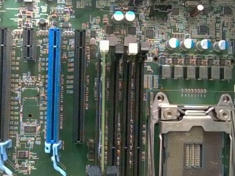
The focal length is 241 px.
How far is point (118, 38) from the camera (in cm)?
20.3
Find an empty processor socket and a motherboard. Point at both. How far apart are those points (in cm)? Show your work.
Empty processor socket: at (193, 152), depth ≈ 19.9 cm
Motherboard: at (30, 100), depth ≈ 19.8 cm
Gap across the image ≈ 14.3 cm
Depth gap = 19.9 - 19.8 = 0.1 cm
Straight-line distance = √(gap across the image² + depth gap²) = √(14.3² + 0.1²) = 14.3 cm
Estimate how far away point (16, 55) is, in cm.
19.9
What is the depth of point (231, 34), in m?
0.20
